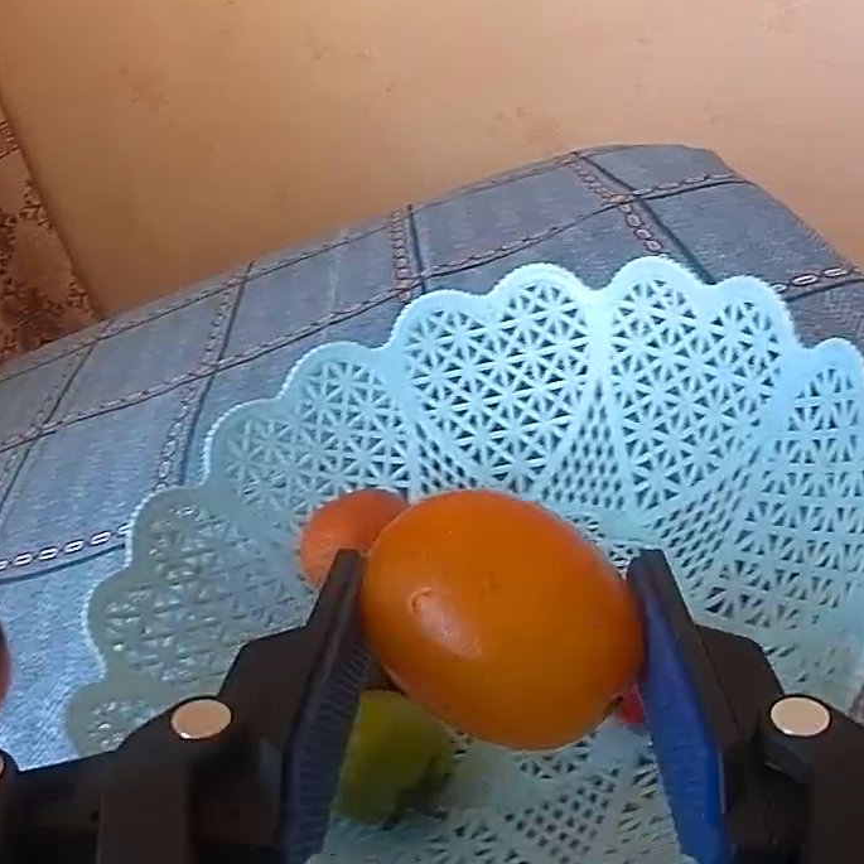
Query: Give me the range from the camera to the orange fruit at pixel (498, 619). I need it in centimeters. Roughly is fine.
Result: That's 10 centimeters.
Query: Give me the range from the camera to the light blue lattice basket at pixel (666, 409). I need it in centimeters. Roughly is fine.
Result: That's 23 centimeters.
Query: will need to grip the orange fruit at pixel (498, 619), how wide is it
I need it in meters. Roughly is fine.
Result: About 0.04 meters.
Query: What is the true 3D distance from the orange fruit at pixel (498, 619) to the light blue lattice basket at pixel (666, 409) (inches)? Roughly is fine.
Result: I get 6 inches.
